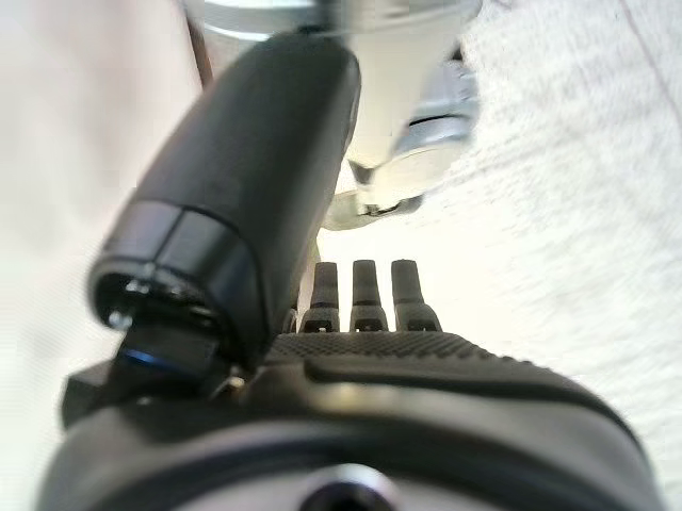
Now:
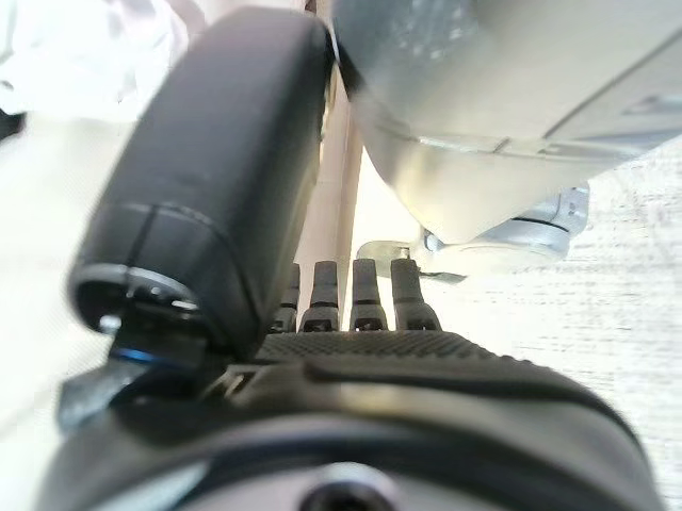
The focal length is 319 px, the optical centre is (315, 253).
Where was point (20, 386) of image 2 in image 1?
[32, 449]
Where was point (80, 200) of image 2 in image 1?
[22, 238]
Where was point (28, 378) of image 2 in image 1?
[37, 437]
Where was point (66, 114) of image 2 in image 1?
out of view
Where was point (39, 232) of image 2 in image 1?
out of view
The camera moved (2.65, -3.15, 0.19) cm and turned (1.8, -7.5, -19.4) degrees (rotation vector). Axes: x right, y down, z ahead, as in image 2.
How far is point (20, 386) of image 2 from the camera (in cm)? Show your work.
In image 1: (32, 449)
Lens distortion: small
Without the rotation = (32, 449) rotated by (-1.8, 7.5, 19.4) degrees = (52, 351)
Disparity in y = 351 - 386 = -35 px
Pixels from centre = 351 - 253 = 98 px
Depth = (focal length * move down - pixels from centre * move ahead) / disparity = (319 * (-3.15) - 98 * 0.19) / (-35) = (-1004.85 - 18.62) / (-35) = -1023.47 / (-35) = 29.2 cm
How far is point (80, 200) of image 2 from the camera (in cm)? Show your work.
In image 1: (22, 238)
Lens distortion: small
Without the rotation = (22, 238) rotated by (-1.8, 7.5, 19.4) degrees = (109, 169)
Disparity in y = 169 - 200 = -31 px
Pixels from centre = 169 - 253 = -84 px
Depth = (focal length * move down - pixels from centre * move ahead) / disparity = (319 * (-3.15) - (-84) * 0.19) / (-31) = (-1004.85 - (-15.96)) / (-31) = -988.89 / (-31) = 31.9 cm
